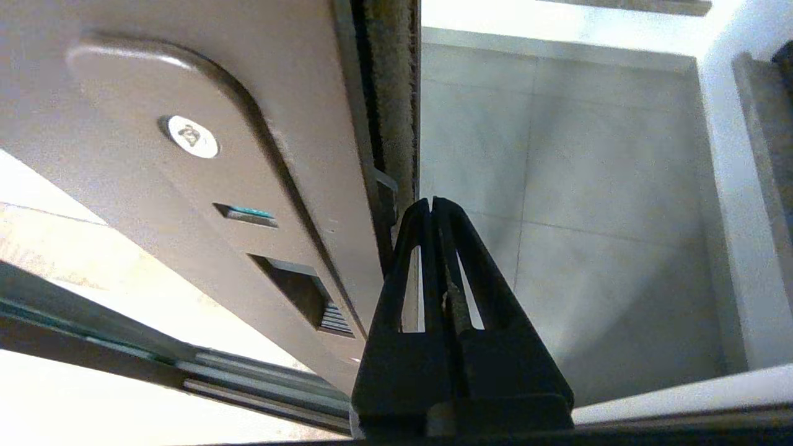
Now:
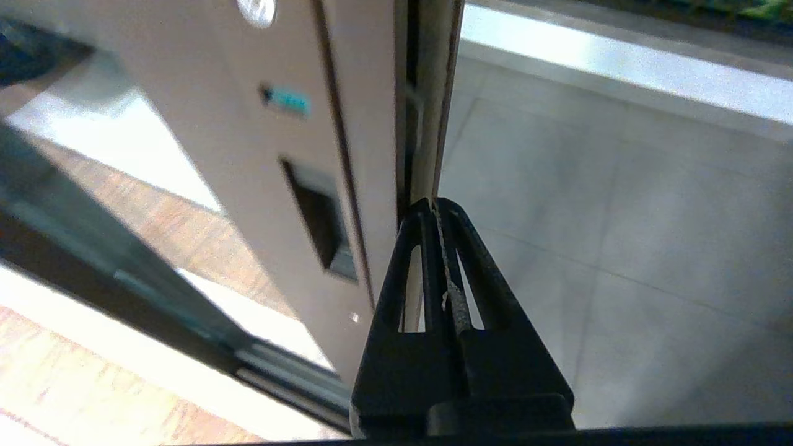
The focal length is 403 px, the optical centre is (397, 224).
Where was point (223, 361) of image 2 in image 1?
[168, 371]
